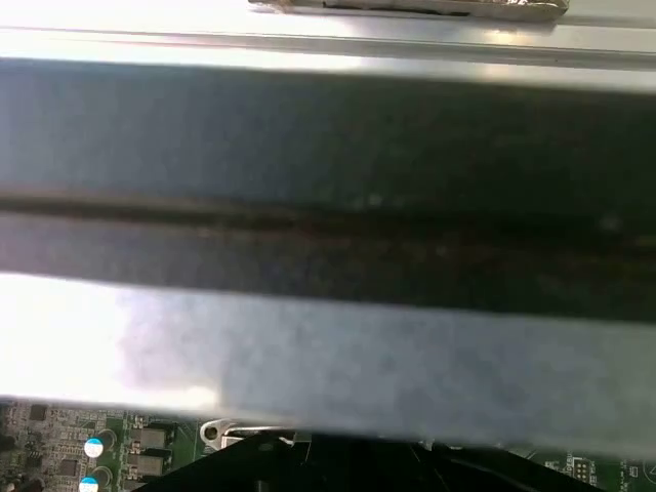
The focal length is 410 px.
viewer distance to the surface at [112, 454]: 16.8 centimetres.
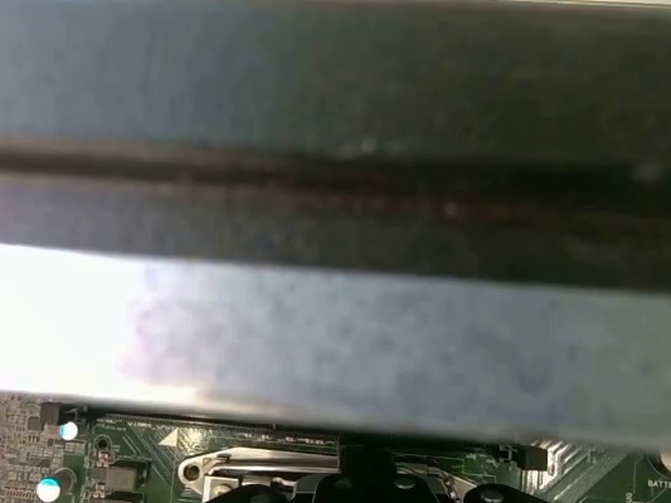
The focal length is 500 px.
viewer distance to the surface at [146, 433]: 17.0 centimetres.
